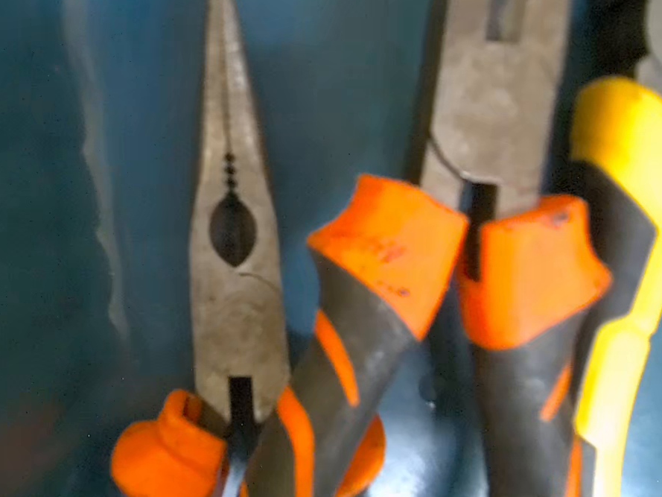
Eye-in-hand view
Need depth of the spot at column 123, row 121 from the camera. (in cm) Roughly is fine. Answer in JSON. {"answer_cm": 9}
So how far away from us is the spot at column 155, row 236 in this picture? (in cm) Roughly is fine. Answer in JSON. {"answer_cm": 10}
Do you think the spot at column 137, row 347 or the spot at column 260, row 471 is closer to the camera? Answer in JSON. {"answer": "spot at column 260, row 471"}
